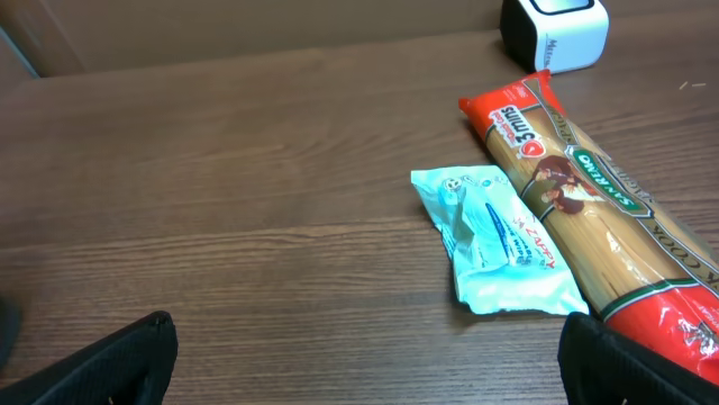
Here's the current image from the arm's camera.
[request] I want to know how far the spot at (326,73) is from the camera. [cm]
[reply] approximately 51.0 centimetres
[request] Depth of the spot at (378,126) from the viewer (cm)?
[reply] approximately 40.7 centimetres
[request] I'd like the distance from the camera to the spot at (516,113). [cm]
[reply] approximately 33.1 centimetres
[request] What is the true 3D distance from the spot at (545,254) to the spot at (326,73) (cm)?
[reply] approximately 38.8 centimetres
